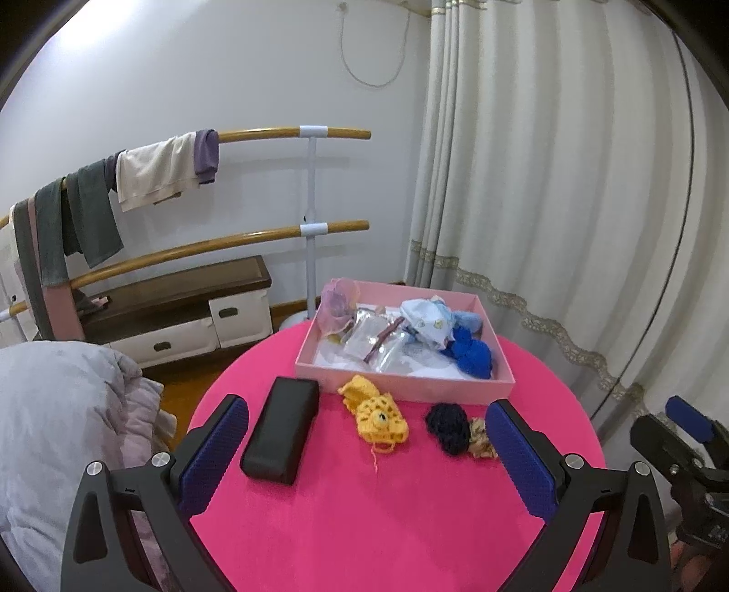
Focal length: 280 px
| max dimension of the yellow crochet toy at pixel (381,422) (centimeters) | 9.6 |
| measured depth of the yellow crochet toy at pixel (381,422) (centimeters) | 29.2 |
